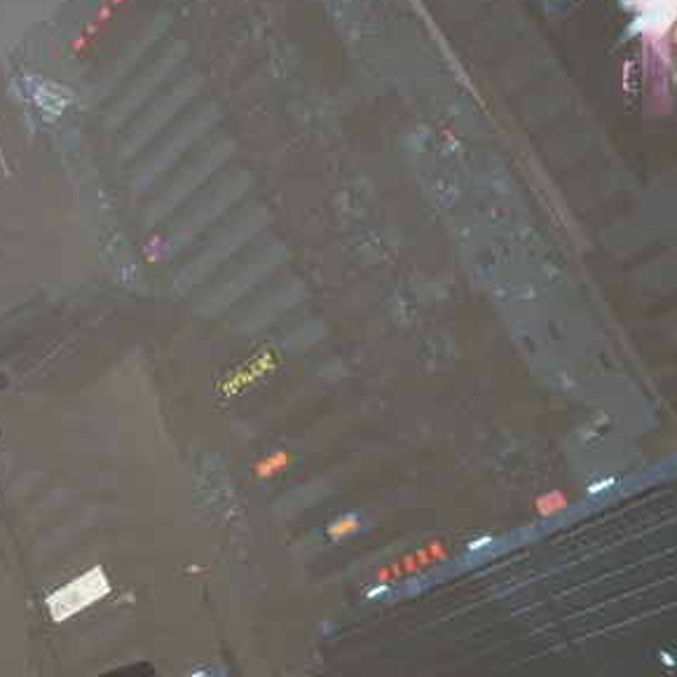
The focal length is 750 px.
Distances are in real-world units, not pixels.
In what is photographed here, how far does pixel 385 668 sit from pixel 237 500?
20750 mm

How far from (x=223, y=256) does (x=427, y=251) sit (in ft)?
45.8

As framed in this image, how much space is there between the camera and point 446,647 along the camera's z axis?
32.2 metres

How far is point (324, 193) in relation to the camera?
175 feet

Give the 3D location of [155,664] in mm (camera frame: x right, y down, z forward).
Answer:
(-14475, 25711, 54941)

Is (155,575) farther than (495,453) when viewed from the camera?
Yes

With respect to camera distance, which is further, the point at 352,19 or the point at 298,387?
the point at 352,19

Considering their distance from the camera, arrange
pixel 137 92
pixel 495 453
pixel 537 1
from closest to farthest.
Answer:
pixel 495 453 → pixel 137 92 → pixel 537 1

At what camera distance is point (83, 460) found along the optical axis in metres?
61.2

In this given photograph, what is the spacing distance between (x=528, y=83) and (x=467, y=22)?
6.08 meters

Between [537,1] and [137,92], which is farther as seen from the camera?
[537,1]

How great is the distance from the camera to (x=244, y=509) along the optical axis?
5126cm

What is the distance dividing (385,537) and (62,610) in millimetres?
30708

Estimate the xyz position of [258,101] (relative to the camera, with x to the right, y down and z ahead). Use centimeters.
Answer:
(-609, -1660, 5699)

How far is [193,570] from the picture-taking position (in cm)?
6353

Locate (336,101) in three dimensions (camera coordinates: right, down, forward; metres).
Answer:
(-0.50, -15.57, 54.08)

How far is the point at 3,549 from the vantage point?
4994 cm

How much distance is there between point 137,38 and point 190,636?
47.3m

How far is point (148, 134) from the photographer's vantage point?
5756cm

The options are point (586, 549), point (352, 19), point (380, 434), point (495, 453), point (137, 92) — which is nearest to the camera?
point (586, 549)

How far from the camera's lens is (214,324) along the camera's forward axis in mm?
52915

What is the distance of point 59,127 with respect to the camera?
64.5m

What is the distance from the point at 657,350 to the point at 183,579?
4135cm
